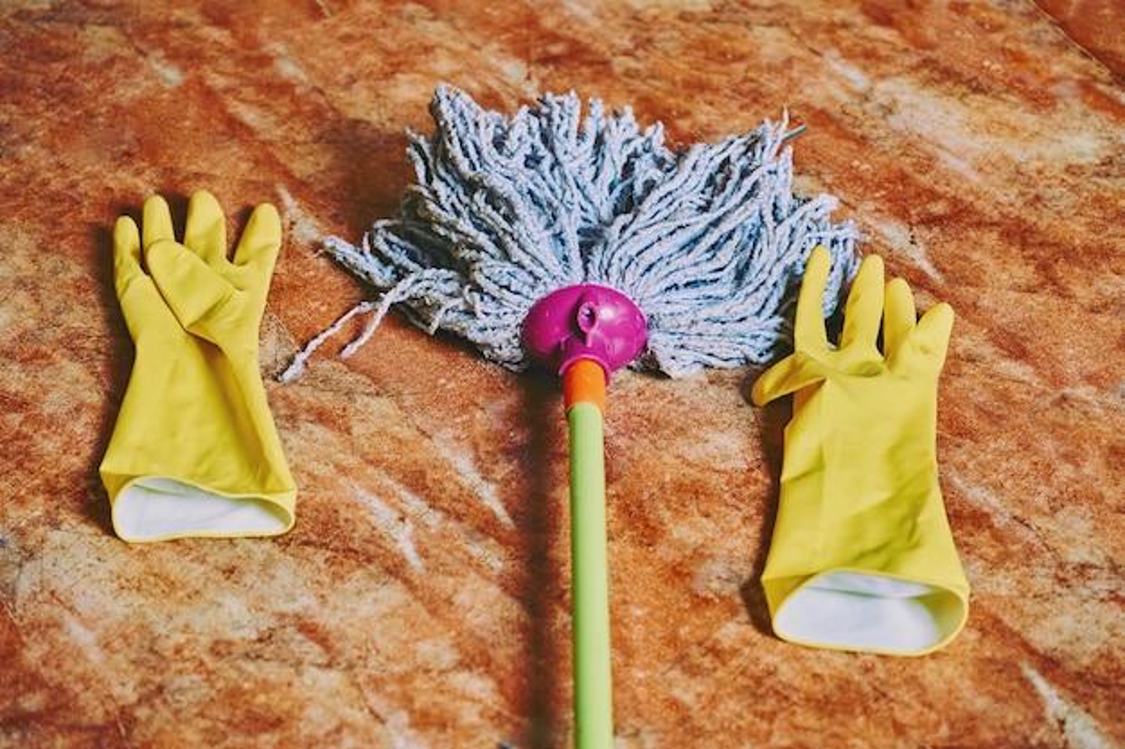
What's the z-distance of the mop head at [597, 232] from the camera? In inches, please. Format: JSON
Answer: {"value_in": 65.6}
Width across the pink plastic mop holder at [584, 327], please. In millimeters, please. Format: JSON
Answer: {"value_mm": 91}
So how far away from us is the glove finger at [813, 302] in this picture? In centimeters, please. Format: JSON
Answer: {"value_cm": 166.3}
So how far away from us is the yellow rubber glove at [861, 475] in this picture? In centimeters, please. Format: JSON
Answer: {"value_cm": 155.3}
